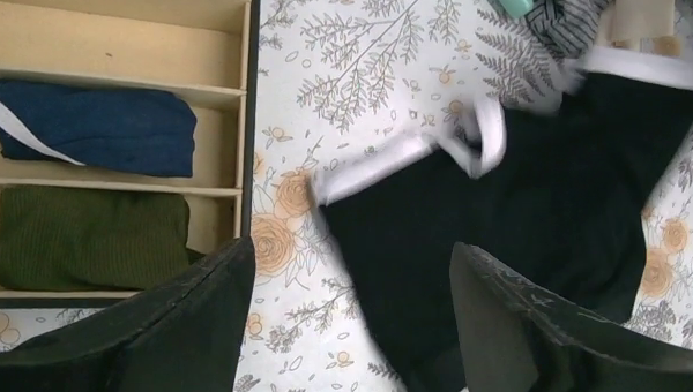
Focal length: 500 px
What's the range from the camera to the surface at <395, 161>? 36.0 cm
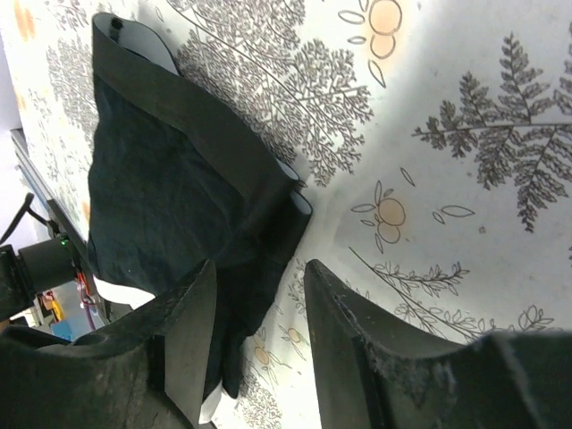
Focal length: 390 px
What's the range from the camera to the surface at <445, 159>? 11.4 cm
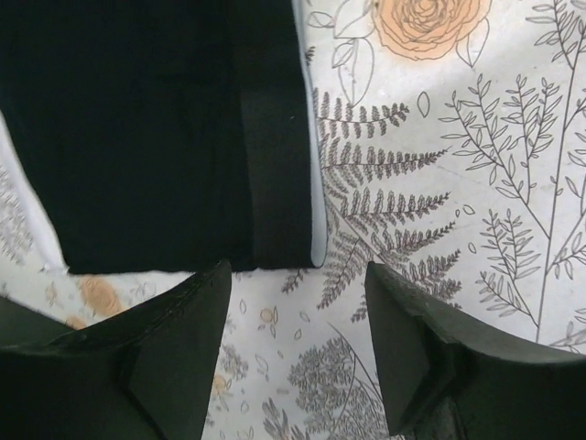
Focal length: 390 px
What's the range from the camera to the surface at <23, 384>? 4.6 cm
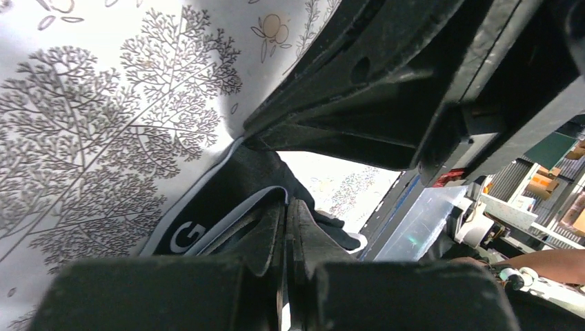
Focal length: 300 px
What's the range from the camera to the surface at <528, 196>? 309.2 cm
